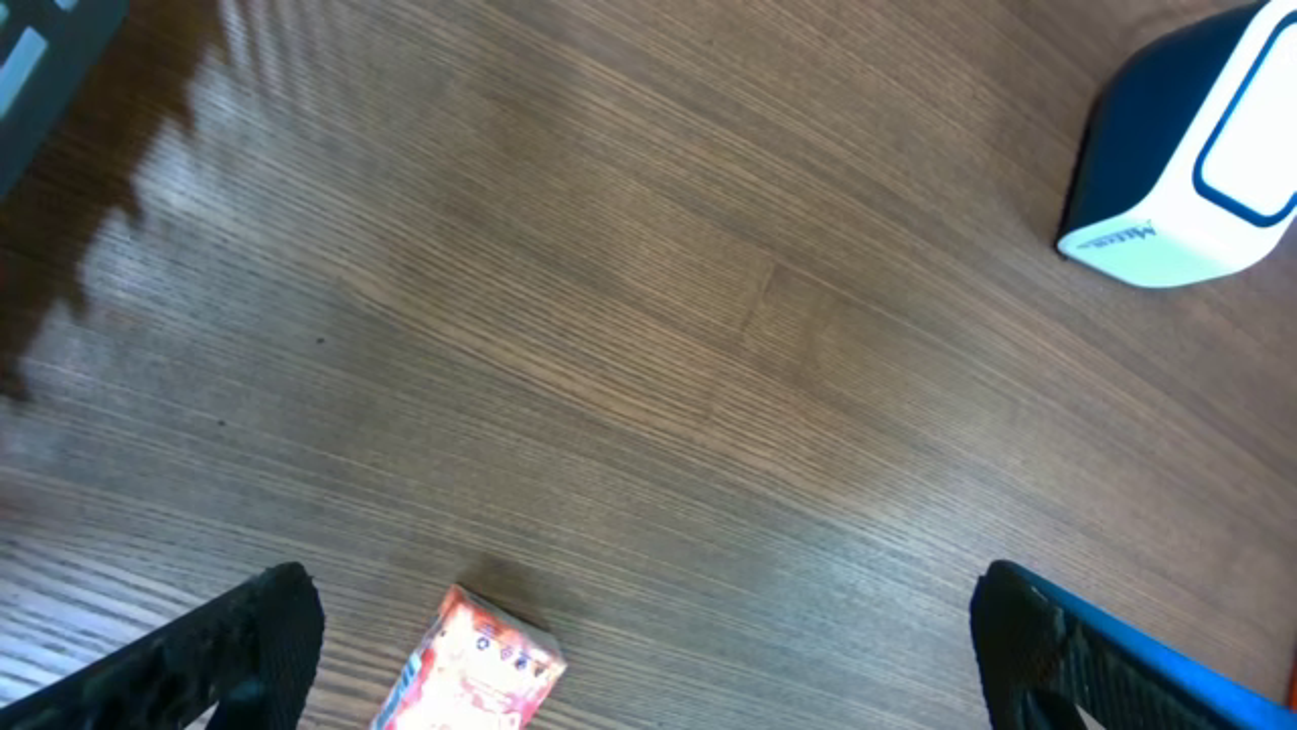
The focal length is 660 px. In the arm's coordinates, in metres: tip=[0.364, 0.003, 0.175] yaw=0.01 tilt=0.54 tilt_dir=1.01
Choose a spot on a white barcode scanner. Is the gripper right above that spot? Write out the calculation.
White barcode scanner: pixel (1182, 199)
Going straight down, the gripper lands at: (508, 442)
Gap right in the picture ~ 0.305 m
Gap up in the picture ~ 0.114 m
Picture right, in the arm's axes = (cos(yaw), sin(yaw)) = (cos(0.01), sin(0.01)) = (1.000, 0.010)
Picture up, in the arm's axes = (-sin(yaw), cos(yaw)) = (-0.010, 1.000)
Move = gap right * picture right + gap up * picture up = 0.305 * (1.000, 0.010) + 0.114 * (-0.010, 1.000) = (0.304, 0.117) m
New position = tip + move = (0.364, 0.003) + (0.304, 0.117) = (0.668, 0.120) m
Distance to move = sqrt(0.304**2 + 0.117**2) = 0.326 m
Lined up (within 0.02 m)? 0.326 >= 0.02, so no
